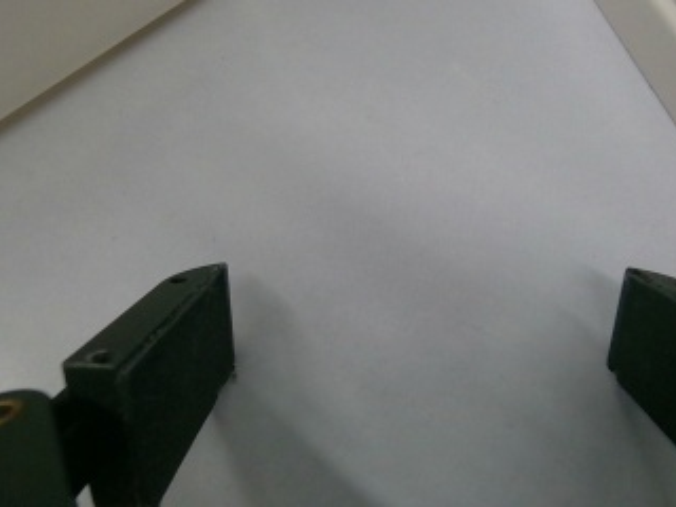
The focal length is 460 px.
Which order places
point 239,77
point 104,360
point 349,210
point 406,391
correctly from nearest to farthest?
point 104,360 → point 406,391 → point 349,210 → point 239,77

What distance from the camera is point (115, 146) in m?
0.137

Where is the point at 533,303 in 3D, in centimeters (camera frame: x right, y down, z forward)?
(4.7, 1.2, 10.6)

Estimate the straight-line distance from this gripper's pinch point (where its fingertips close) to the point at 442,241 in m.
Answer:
0.015

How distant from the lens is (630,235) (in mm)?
111

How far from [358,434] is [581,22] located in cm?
14.7

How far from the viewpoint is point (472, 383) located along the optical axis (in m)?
0.099

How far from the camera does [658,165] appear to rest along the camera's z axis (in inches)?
4.69

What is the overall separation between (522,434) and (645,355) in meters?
0.031

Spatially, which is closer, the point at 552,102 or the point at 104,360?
the point at 104,360

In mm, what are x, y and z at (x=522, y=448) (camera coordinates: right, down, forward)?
(39, 41, 92)

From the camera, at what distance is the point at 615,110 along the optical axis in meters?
0.128

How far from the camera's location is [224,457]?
9.7 centimetres

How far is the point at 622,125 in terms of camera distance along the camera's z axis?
126 mm

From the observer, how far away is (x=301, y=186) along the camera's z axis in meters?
0.126

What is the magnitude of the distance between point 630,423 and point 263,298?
84mm

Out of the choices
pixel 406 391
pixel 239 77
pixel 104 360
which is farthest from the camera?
pixel 239 77

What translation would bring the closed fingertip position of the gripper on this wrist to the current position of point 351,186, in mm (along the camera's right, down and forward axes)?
(-14, -27, 13)

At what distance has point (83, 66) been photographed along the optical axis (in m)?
0.152

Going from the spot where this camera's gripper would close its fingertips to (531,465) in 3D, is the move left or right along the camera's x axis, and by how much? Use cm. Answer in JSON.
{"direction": "right", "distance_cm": 2.2}

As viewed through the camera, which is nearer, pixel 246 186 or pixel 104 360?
pixel 104 360

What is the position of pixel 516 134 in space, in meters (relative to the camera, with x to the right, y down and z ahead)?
(0.051, -0.034, 0.128)

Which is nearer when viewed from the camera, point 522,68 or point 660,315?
point 660,315

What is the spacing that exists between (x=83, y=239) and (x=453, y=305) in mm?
96

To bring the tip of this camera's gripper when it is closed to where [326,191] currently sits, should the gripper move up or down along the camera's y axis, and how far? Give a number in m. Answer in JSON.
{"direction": "up", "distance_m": 0.025}

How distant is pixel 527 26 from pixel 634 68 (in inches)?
1.44
